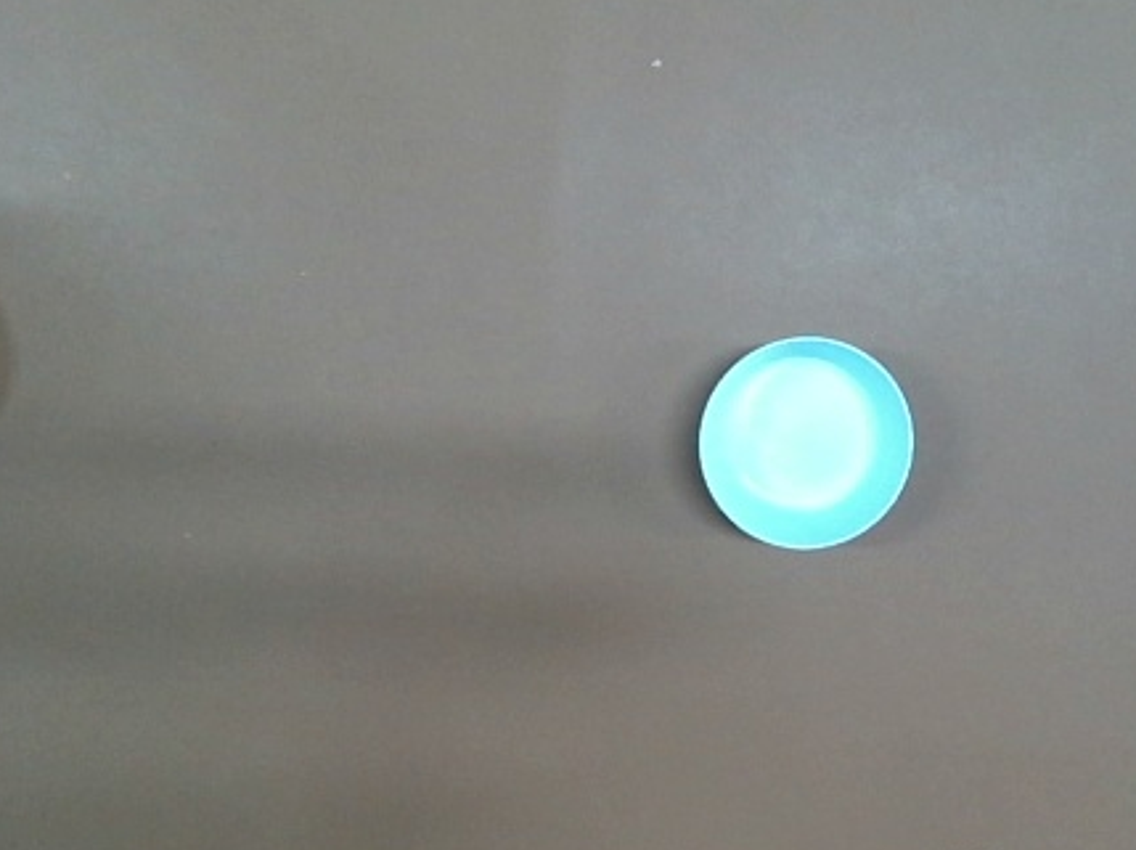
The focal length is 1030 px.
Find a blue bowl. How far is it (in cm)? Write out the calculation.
Pixel: (803, 422)
Endpoints: (700, 443), (912, 443)
Apparent size = 912 − 700 = 212 px
Real size ≈ 12.1 cm
Distance = focal length × real size / apparent size = 1030 × 12.1 / 212 = 58.8 cm
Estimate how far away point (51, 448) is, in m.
0.613
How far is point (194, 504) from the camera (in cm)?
62.0
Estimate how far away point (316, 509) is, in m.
0.621
